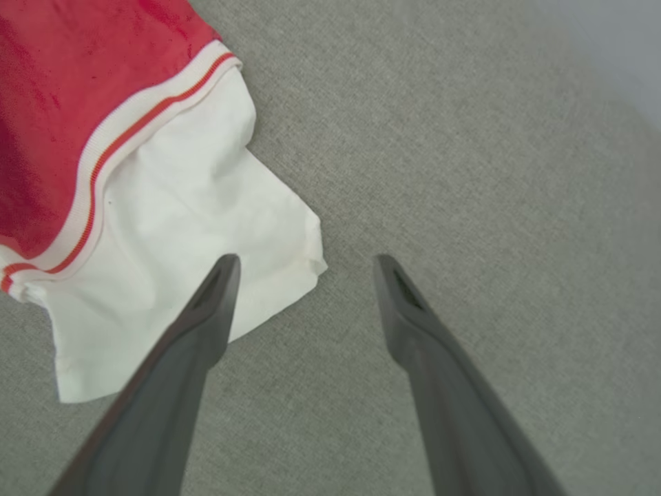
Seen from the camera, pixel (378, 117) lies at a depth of 18.5cm.
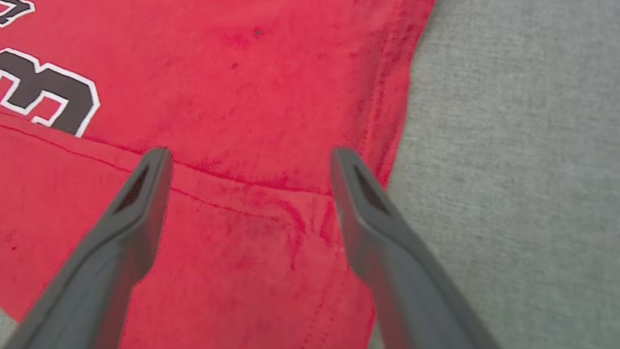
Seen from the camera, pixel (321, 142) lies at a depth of 15.7cm.
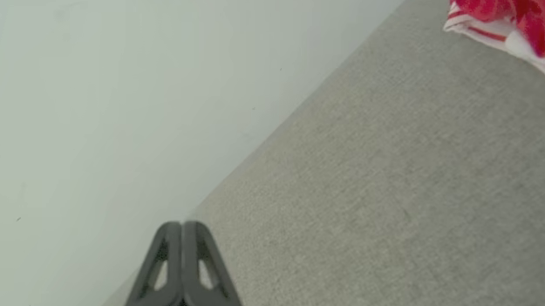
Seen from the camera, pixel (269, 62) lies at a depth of 63.0cm.
